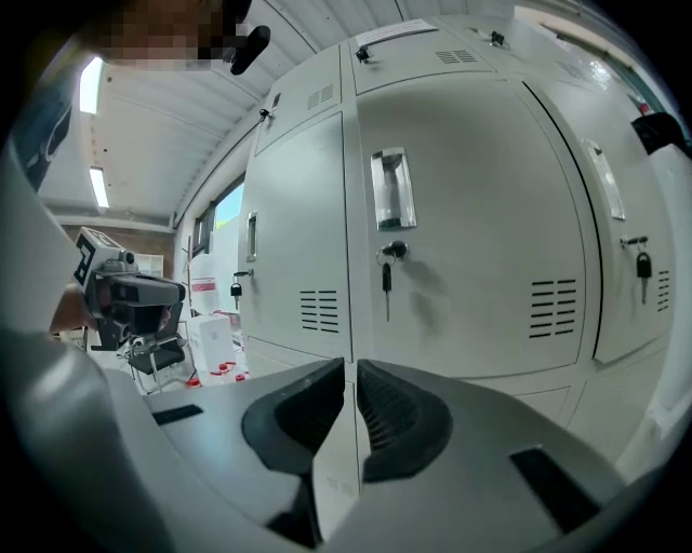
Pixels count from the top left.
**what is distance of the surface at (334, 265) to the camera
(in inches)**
8.9 inches

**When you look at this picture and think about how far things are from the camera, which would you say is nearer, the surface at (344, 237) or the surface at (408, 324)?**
the surface at (408, 324)

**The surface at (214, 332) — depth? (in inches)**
42.4 inches

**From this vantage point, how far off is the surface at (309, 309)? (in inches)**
9.7 inches

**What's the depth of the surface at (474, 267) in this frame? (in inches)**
5.7 inches

